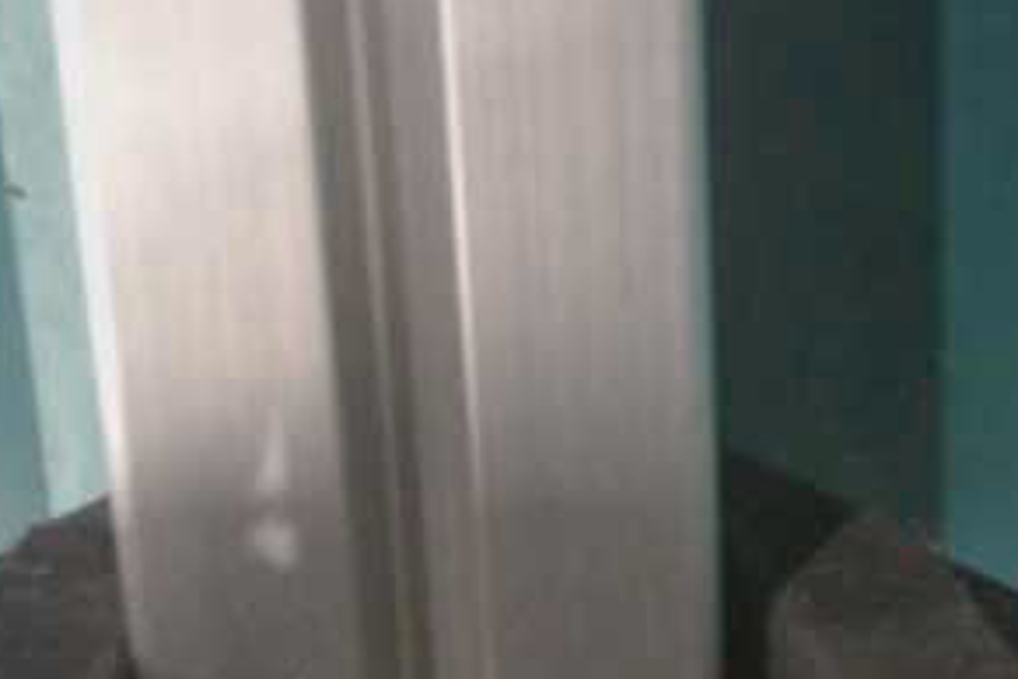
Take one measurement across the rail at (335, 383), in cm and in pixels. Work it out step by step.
Actual size ≈ 3.0 cm
Edges: (100, 392), (709, 370)
Size in pixels = √((709 − 100)² + (392 − 370)²) = 609 px
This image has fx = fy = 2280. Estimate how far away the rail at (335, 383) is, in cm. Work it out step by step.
Distance from the camera = focal length × actual size ÷ size in pixels = 2280 × 3.0 ÷ 609 = 11.2 cm
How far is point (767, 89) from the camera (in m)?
0.16
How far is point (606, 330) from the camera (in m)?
0.11
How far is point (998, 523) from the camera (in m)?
0.17
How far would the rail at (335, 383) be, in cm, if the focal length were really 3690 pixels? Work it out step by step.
Distance from the camera = focal length × actual size ÷ size in pixels = 3690 × 3.0 ÷ 609 = 18.2 cm
